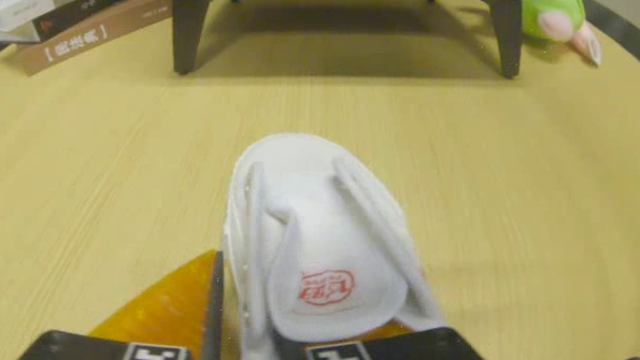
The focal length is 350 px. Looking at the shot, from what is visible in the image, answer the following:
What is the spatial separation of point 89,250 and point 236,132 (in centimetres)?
12.2

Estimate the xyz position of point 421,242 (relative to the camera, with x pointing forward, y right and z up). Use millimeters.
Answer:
(166, 51, -37)

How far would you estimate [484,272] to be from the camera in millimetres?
155

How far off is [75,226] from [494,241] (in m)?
0.226

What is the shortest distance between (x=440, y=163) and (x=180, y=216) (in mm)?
151

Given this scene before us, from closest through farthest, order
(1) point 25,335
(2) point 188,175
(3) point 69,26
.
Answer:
(1) point 25,335 < (2) point 188,175 < (3) point 69,26

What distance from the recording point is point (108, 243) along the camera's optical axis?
15.3 cm

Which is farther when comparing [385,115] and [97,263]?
[385,115]

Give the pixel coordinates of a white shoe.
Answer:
[322, 242]

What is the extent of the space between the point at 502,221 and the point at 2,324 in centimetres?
26.9

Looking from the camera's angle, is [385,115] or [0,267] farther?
[385,115]

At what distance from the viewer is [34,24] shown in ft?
0.716

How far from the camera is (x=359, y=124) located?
0.224 m

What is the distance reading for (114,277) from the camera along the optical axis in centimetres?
14.0

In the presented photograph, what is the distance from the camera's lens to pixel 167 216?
0.552 ft

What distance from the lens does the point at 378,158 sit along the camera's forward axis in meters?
0.203

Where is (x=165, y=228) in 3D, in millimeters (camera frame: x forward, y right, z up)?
(163, -76, -31)

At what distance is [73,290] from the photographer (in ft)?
0.425

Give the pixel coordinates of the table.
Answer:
(58, 156)
